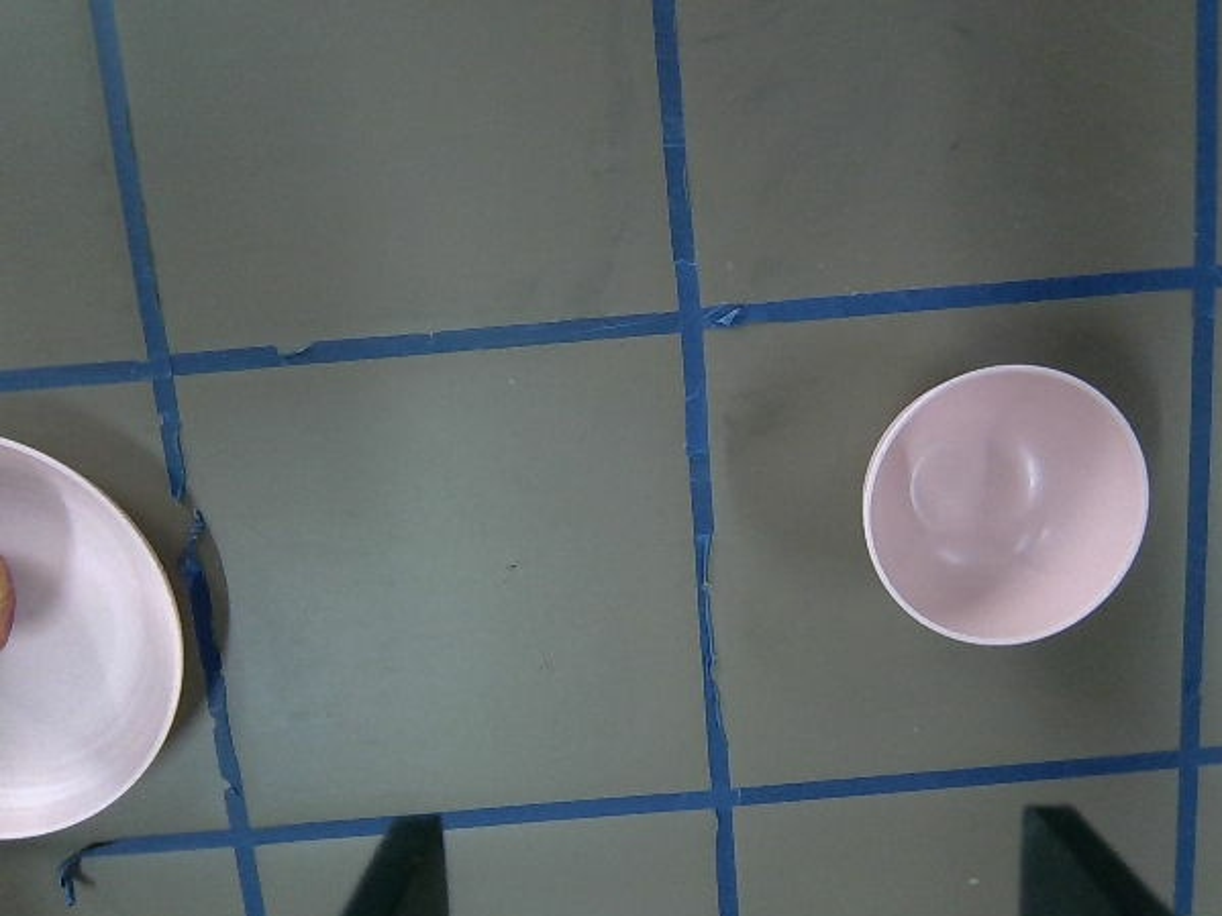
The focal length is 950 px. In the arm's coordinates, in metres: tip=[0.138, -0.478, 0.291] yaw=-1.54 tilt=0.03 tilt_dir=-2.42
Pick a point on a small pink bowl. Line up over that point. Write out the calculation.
Small pink bowl: pixel (1004, 498)
Going straight down, the gripper lands at: (677, 540)
Error right in the picture ~ 0.152 m
Error up in the picture ~ 0.016 m
Picture right, in the arm's axes = (cos(yaw), sin(yaw)) = (cos(-1.54), sin(-1.54)) = (0.031, -1.000)
Picture up, in the arm's axes = (-sin(yaw), cos(yaw)) = (1.000, 0.031)
Move = error right * picture right + error up * picture up = 0.152 * (0.031, -1.000) + 0.016 * (1.000, 0.031) = (0.021, -0.152) m
Target = tip + move = (0.138, -0.478) + (0.021, -0.152) = (0.159, -0.630) m
Length of the move = sqrt(0.021**2 + (-0.152)**2) = 0.153 m
Lined up before the move (within 0.02 m)? 0.153 >= 0.02, so no
